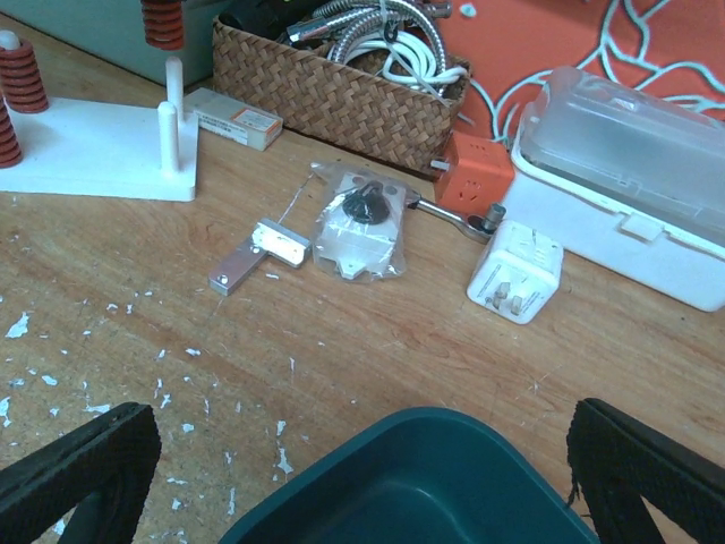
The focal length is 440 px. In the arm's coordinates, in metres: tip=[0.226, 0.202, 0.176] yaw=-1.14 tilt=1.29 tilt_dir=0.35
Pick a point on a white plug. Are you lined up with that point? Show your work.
White plug: pixel (517, 274)
Going straight down, the gripper lands: below the picture
Offset right in the picture ≈ 0.150 m
Offset up in the picture ≈ 0.194 m
Picture right, in the arm's axes = (cos(yaw), sin(yaw)) = (cos(-1.14), sin(-1.14)) = (0.418, -0.909)
Picture up, in the arm's axes = (-sin(yaw), cos(yaw)) = (0.909, 0.418)
Move = offset right * picture right + offset up * picture up = 0.150 * (0.418, -0.909) + 0.194 * (0.909, 0.418) = (0.239, -0.055) m
New position = tip + move = (0.226, 0.202) + (0.239, -0.055) = (0.465, 0.147) m
Distance to move = sqrt(0.239^2 + (-0.055)^2) = 0.245 m
Lined up (within 0.02 m)? 0.245 >= 0.02, so no
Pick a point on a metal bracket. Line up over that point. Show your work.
Metal bracket: pixel (270, 238)
Going straight down, the gripper lands: below the picture
Offset right in the picture ≈ -0.038 m
Offset up in the picture ≈ 0.217 m
Picture right, in the arm's axes = (cos(yaw), sin(yaw)) = (cos(-1.14), sin(-1.14)) = (0.418, -0.909)
Picture up, in the arm's axes = (-sin(yaw), cos(yaw)) = (0.909, 0.418)
Move = offset right * picture right + offset up * picture up = -0.038 * (0.418, -0.909) + 0.217 * (0.909, 0.418) = (0.181, 0.125) m
New position = tip + move = (0.226, 0.202) + (0.181, 0.125) = (0.407, 0.327) m
Distance to move = sqrt(0.181^2 + 0.125^2) = 0.220 m
Lined up already (within 0.02 m)? 0.220 >= 0.02, so no
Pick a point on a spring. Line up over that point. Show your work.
Spring: pixel (172, 33)
Going straight down, the gripper lands: below the picture
Offset right in the picture ≈ -0.141 m
Offset up in the picture ≈ 0.325 m
Picture right, in the arm's axes = (cos(yaw), sin(yaw)) = (cos(-1.14), sin(-1.14)) = (0.418, -0.909)
Picture up, in the arm's axes = (-sin(yaw), cos(yaw)) = (0.909, 0.418)
Move = offset right * picture right + offset up * picture up = -0.141 * (0.418, -0.909) + 0.325 * (0.909, 0.418) = (0.236, 0.264) m
New position = tip + move = (0.226, 0.202) + (0.236, 0.264) = (0.462, 0.466) m
Distance to move = sqrt(0.236^2 + 0.264^2) = 0.354 m
Lined up already (within 0.02 m)? 0.354 >= 0.02, so no
